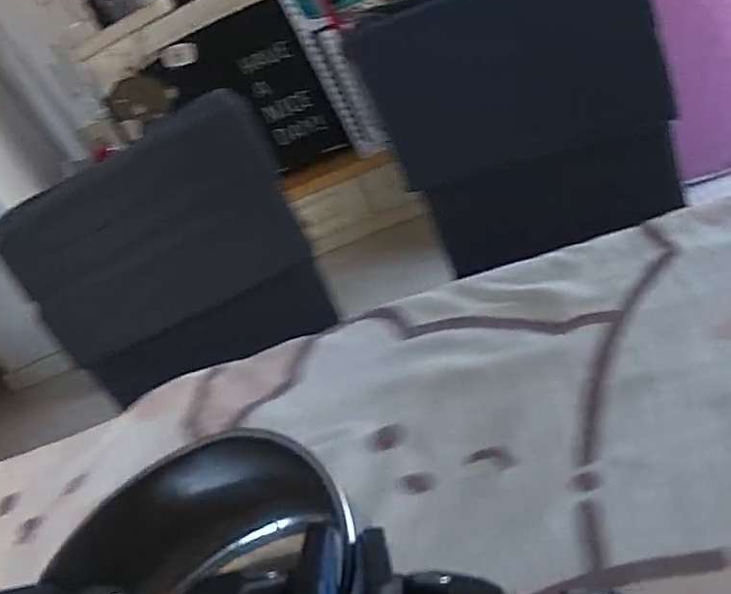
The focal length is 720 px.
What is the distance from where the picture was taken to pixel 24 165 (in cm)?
217.8

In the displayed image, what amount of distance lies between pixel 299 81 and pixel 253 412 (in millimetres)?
1614

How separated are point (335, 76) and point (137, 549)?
6.019 ft

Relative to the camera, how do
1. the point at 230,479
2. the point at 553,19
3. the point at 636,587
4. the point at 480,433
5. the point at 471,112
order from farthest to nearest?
the point at 471,112 > the point at 553,19 > the point at 480,433 > the point at 636,587 > the point at 230,479

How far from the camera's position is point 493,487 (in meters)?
0.36

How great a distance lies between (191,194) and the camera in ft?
2.87

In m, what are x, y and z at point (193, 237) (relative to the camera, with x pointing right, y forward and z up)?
(-0.219, 0.902, 0.079)

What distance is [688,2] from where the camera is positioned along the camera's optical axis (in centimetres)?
154.5

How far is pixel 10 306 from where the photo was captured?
2.21 metres

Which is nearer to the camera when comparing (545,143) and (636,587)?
(636,587)

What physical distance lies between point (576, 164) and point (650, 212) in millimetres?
134

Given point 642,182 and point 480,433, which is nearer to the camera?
point 480,433

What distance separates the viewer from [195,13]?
1.83 metres

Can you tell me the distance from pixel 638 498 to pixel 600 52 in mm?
673

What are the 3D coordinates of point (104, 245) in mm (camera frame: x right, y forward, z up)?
(-333, 881, 71)

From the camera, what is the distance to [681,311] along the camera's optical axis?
0.40 m

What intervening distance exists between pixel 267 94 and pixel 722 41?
4.057 feet

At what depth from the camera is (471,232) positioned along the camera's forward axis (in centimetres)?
101.7

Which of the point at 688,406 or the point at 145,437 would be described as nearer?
the point at 688,406

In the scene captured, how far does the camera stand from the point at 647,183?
0.93 m

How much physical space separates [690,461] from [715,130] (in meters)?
1.67

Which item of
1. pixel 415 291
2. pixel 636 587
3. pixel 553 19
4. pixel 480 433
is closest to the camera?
pixel 636 587

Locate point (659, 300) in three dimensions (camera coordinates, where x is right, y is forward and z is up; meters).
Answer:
(0.178, 0.413, 0.001)
